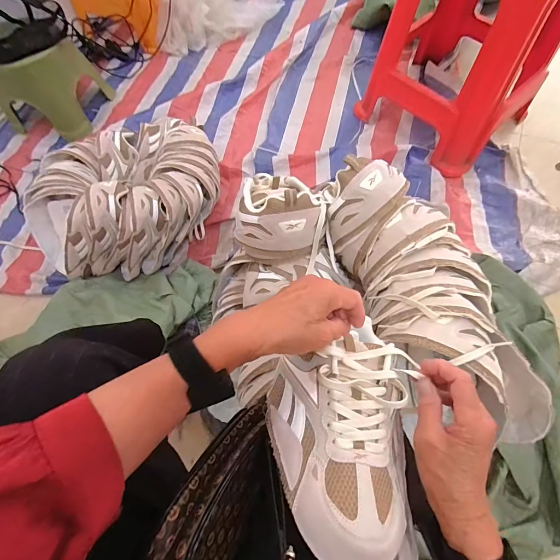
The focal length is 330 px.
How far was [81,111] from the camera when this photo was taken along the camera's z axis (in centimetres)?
117.2

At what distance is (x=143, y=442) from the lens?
0.251 m

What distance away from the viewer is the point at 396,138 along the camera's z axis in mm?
1050

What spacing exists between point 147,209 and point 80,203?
0.491 feet

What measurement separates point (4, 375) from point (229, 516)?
0.257 meters

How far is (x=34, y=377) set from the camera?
311mm

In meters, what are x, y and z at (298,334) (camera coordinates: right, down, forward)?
(0.016, 0.047, 0.280)

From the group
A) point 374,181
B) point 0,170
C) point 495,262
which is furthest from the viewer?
point 0,170

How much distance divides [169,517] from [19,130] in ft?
4.676

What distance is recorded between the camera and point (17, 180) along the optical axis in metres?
1.106

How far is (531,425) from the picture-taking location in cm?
42.4

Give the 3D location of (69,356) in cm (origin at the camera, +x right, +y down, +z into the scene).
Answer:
(-21.3, 7.7, 33.1)

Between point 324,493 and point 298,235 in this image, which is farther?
point 298,235

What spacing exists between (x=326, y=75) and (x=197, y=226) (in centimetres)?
77.9

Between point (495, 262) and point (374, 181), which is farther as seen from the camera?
point (495, 262)

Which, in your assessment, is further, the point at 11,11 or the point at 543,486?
the point at 11,11

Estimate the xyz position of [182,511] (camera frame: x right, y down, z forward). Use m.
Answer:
(-0.084, 0.200, 0.283)

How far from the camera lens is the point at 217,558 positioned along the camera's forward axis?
12.13 inches

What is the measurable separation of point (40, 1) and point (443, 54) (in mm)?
1261

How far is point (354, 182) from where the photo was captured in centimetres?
46.1

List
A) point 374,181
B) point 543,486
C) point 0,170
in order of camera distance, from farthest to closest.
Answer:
point 0,170 → point 543,486 → point 374,181

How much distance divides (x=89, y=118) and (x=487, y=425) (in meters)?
1.446

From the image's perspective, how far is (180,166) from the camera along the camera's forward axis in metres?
0.819
